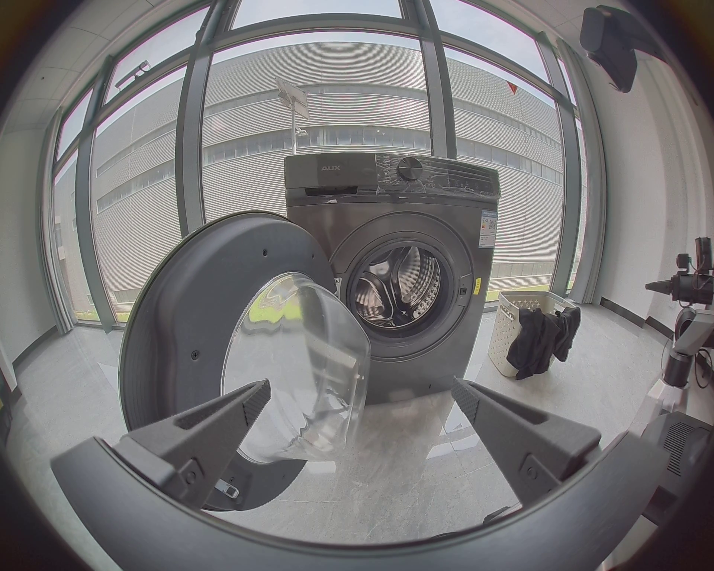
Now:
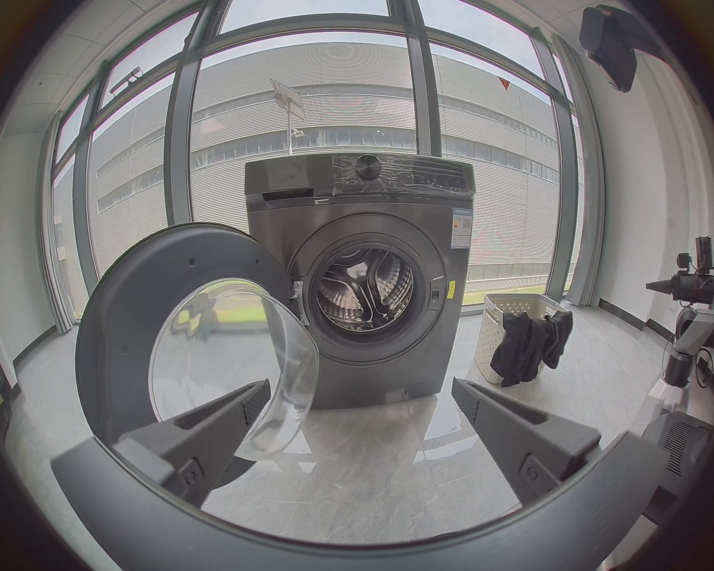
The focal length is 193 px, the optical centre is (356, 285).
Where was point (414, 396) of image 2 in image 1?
[436, 390]
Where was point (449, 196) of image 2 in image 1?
[478, 199]
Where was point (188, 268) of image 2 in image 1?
[261, 259]
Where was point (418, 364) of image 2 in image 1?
[443, 358]
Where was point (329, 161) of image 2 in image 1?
[372, 160]
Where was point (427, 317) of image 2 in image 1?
[454, 312]
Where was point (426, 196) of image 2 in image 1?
[459, 198]
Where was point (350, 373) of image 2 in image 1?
[380, 368]
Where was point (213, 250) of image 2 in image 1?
[281, 241]
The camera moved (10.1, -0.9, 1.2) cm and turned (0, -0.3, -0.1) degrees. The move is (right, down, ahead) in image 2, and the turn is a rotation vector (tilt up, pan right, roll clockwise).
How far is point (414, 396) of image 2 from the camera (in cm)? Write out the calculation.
In image 1: (436, 390)
Lens distortion: too large to triangulate
Depth ≈ 67.2 cm
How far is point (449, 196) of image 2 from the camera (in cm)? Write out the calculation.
In image 1: (478, 199)
Lens distortion: too large to triangulate
Depth ≈ 43.2 cm
